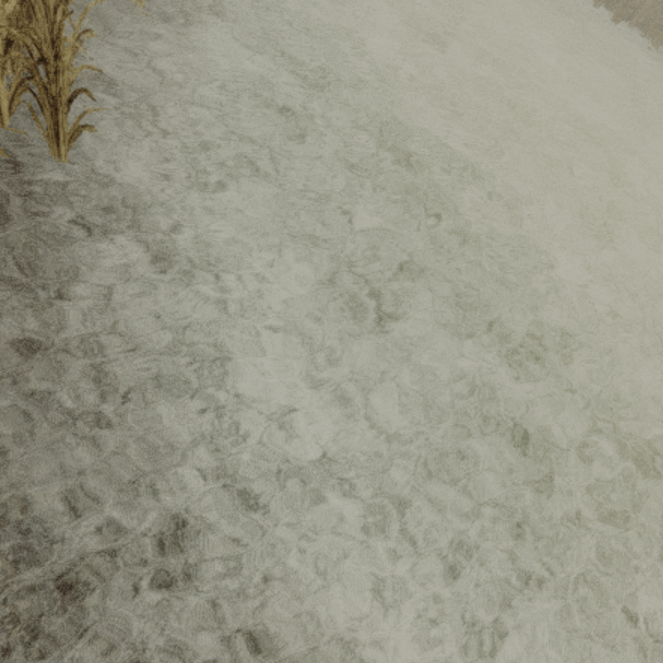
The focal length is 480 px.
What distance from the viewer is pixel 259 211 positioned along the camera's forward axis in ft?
18.4

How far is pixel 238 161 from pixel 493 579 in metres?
5.25

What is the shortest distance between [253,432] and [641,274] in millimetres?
7660

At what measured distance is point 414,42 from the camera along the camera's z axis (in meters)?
9.91

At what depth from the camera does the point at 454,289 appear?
244 inches

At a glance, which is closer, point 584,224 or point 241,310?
point 241,310

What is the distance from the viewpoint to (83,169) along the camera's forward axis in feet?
16.3

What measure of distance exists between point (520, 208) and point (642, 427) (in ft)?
12.7

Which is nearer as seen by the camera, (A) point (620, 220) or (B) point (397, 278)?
(B) point (397, 278)

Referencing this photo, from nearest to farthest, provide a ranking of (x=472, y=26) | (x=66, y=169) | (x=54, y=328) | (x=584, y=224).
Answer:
1. (x=54, y=328)
2. (x=66, y=169)
3. (x=584, y=224)
4. (x=472, y=26)

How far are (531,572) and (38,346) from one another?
469 cm

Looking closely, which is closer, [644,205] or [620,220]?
[620,220]

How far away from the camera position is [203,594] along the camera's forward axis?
10.6 ft

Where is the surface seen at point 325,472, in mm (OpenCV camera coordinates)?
(-51, 1241, 4083)

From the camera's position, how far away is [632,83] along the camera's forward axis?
13.9 meters

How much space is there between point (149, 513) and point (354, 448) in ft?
5.92

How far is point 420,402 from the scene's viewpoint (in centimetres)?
493

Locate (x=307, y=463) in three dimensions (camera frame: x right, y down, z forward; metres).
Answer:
(-0.21, 1.16, 4.07)

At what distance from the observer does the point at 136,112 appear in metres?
5.71

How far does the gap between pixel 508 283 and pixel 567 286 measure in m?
1.22

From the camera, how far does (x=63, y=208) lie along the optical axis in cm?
461

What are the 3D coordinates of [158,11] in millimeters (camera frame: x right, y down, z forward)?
(-2350, -4312, 7002)

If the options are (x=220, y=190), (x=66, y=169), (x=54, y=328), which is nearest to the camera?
(x=54, y=328)
